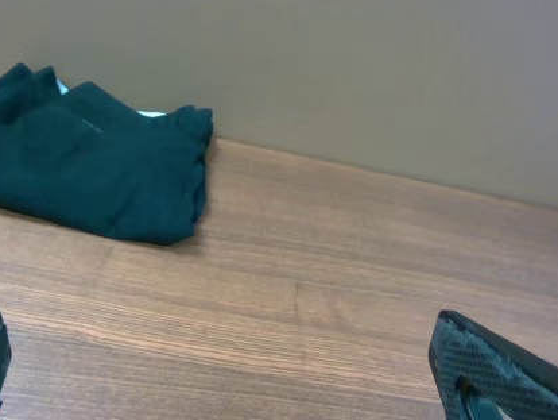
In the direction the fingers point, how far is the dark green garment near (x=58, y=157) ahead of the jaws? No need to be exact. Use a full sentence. Along where the gripper points, the separation between its tips and the dark green garment near (x=58, y=157) is 33 centimeters.
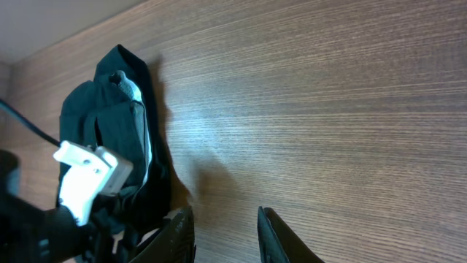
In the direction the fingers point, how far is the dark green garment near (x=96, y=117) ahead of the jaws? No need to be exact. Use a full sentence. Along where the gripper points, the separation between its tips and the dark green garment near (x=96, y=117) is 30 centimeters.
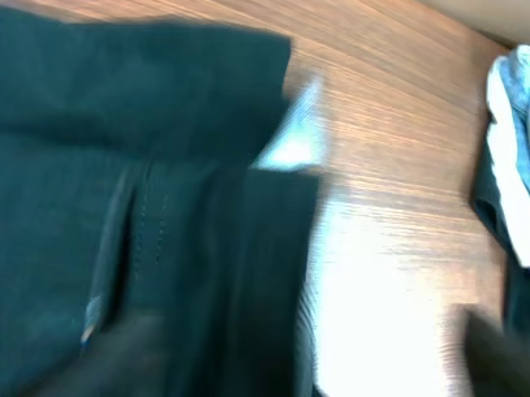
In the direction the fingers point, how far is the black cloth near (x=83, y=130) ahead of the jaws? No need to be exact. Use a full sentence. Along where the gripper points, the separation between its tips and the black cloth near (x=83, y=130) is 13 centimeters.
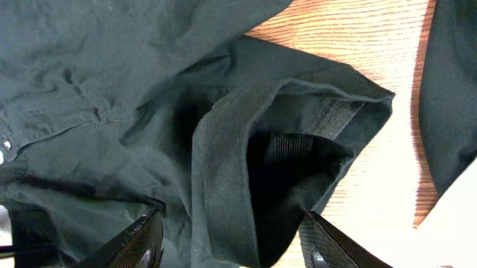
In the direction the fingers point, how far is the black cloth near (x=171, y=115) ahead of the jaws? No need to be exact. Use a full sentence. Along where the gripper points, the separation between its tips and the black cloth near (x=171, y=115) is 16 centimeters.
